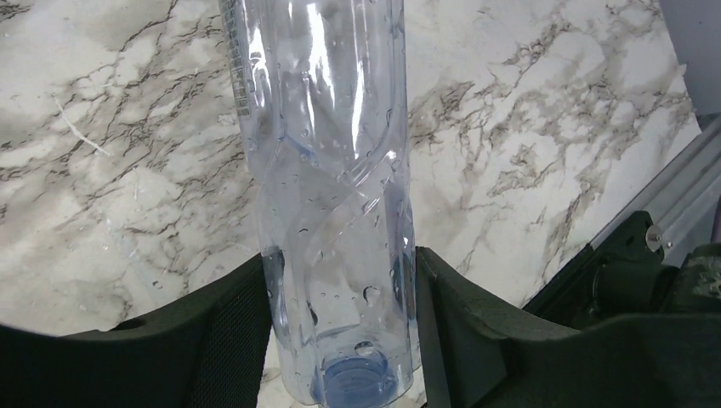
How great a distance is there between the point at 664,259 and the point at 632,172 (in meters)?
0.119

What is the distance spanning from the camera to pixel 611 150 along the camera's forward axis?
0.399 metres

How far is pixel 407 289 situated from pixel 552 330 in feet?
0.257

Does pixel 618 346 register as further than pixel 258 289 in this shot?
No

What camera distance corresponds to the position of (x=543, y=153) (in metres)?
0.360

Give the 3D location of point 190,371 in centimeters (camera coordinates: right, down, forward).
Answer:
(-3.2, 3.1, 6.9)

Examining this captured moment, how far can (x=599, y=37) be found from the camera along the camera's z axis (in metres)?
0.388

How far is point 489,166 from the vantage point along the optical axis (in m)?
0.333

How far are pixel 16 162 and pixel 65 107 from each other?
4.0 centimetres

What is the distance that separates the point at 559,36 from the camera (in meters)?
0.364

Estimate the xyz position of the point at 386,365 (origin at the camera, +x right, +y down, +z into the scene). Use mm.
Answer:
(9, 60, 142)

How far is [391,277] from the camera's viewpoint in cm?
13.9

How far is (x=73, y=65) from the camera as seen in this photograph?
0.697 ft

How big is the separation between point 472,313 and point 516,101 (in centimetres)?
31.4

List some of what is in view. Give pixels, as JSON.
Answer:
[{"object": "clear plastic bottle", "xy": [327, 144]}]

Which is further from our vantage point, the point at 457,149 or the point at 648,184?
the point at 648,184

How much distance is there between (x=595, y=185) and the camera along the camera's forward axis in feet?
1.280

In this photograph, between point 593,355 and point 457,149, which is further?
point 457,149
